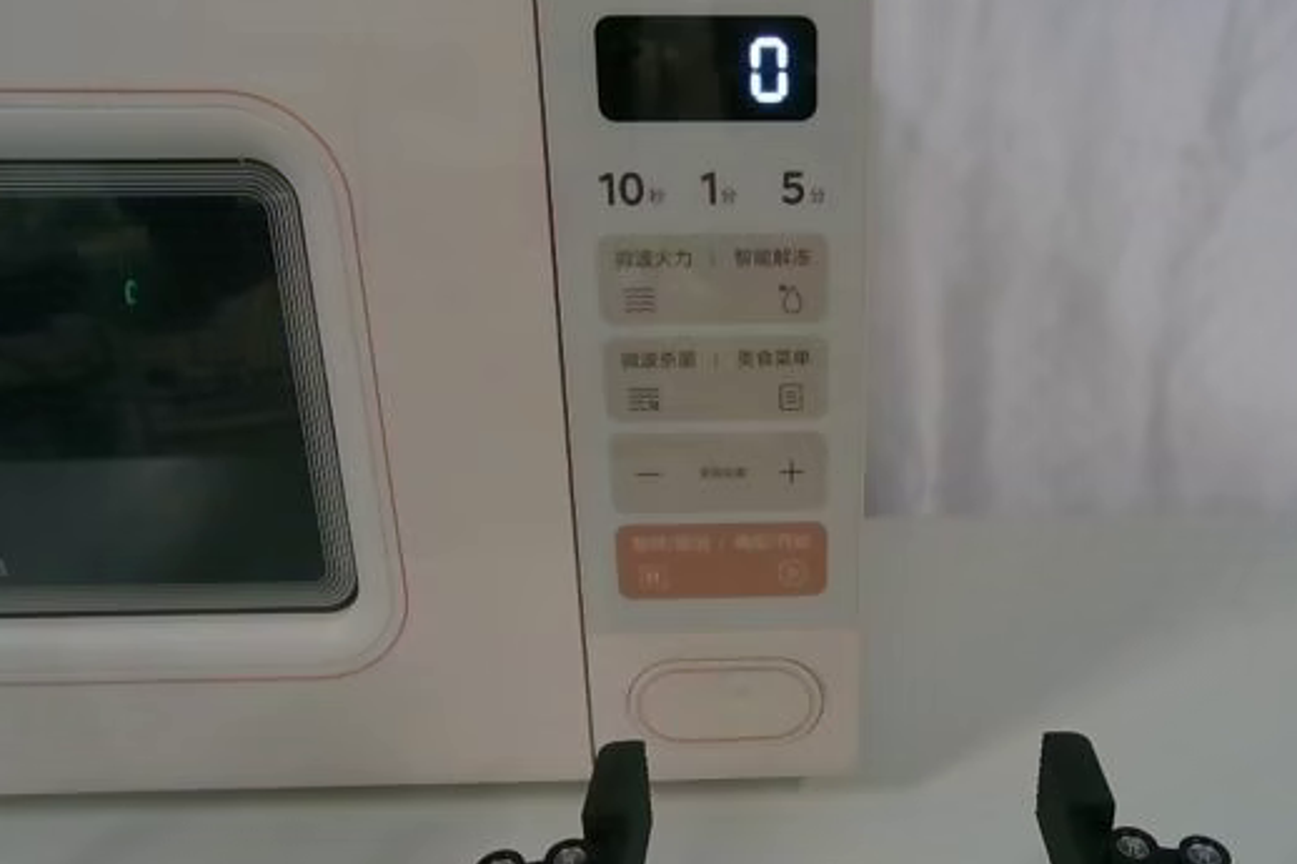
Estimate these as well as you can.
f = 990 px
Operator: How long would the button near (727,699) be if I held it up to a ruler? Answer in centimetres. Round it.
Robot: 6 centimetres
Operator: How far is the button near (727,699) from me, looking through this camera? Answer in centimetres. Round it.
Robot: 29 centimetres
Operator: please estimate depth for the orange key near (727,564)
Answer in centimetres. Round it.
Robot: 28 centimetres
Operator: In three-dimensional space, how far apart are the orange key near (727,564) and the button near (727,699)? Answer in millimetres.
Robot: 45 millimetres
